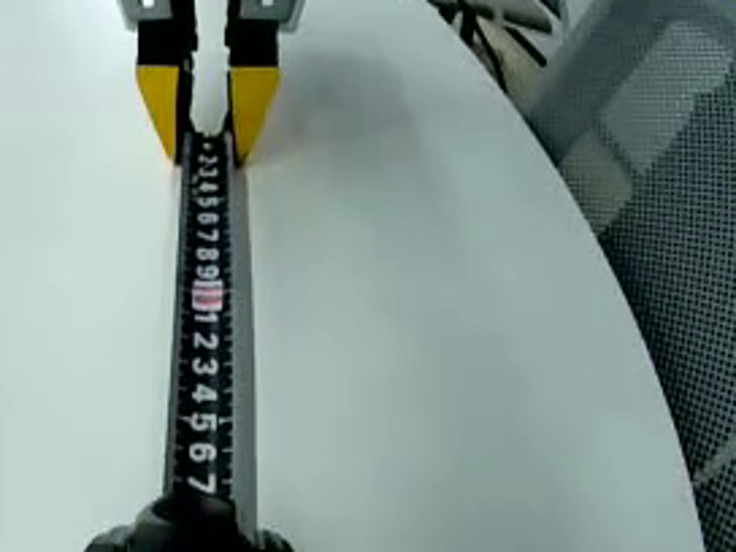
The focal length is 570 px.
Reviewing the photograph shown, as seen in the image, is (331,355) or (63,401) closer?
(63,401)

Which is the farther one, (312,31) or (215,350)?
(312,31)

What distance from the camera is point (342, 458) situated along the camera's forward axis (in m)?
0.180

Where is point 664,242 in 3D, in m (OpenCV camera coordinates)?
(0.164, -0.028, 0.286)

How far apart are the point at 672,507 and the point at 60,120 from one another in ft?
1.171

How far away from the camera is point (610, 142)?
32.7 cm

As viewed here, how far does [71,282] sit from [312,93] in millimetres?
190

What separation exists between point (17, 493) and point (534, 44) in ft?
7.728

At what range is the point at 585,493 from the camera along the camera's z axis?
19.1cm

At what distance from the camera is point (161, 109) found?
0.807 ft

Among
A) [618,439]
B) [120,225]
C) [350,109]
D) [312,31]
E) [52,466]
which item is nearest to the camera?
[52,466]

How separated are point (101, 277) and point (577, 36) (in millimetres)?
314

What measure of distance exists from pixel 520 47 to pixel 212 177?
2308 millimetres

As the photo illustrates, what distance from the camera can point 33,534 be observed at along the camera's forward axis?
0.140m

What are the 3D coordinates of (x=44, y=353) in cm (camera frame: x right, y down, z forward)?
(-11.8, 2.5, 18.5)

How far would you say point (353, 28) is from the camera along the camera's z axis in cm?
41.9

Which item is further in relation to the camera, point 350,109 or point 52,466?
point 350,109

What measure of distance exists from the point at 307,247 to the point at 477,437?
104 mm

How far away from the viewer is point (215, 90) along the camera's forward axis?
12.69 inches

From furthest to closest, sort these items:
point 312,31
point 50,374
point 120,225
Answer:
point 312,31 → point 120,225 → point 50,374

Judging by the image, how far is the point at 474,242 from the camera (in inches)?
10.44

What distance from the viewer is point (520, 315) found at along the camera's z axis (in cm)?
24.0

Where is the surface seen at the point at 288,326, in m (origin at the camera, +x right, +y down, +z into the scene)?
(-0.030, 0.019, 0.213)
